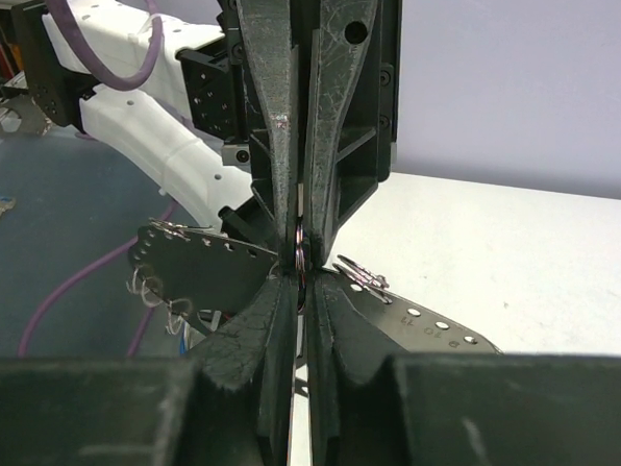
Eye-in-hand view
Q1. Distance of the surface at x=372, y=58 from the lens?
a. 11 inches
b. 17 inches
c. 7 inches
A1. c

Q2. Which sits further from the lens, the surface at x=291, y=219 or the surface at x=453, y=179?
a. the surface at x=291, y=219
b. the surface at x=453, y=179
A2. b

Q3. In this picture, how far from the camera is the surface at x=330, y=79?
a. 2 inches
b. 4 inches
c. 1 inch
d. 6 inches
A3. d

